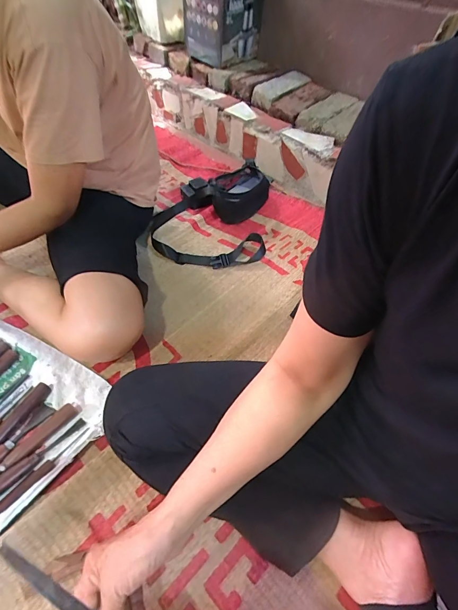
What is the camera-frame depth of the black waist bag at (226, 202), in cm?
82.7
